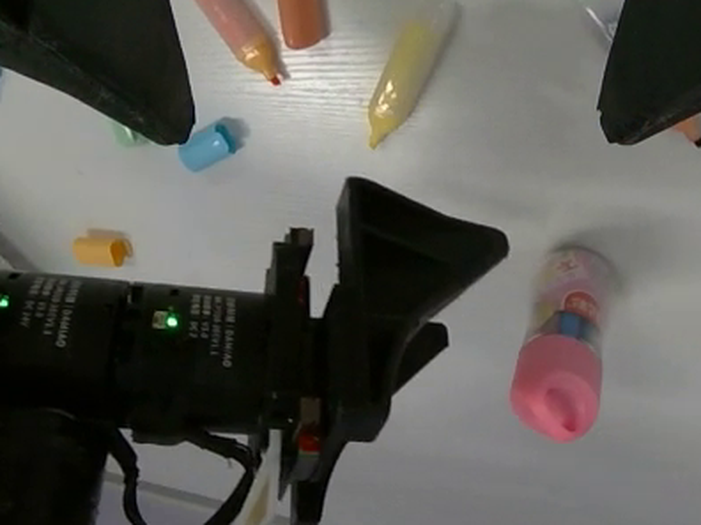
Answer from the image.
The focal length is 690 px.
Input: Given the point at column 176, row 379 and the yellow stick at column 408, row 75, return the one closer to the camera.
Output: The point at column 176, row 379 is closer.
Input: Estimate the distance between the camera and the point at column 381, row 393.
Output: 0.225 meters.
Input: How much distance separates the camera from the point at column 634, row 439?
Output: The camera is 0.465 meters from the point at column 634, row 439.
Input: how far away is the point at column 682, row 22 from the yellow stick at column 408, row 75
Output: That's roughly 0.282 meters.
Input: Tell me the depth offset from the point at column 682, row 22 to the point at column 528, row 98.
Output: The point at column 528, row 98 is farther by 0.264 meters.
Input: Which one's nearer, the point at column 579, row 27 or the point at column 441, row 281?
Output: That would be the point at column 441, row 281.
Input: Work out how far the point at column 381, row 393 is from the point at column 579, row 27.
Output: It comes to 0.229 meters.
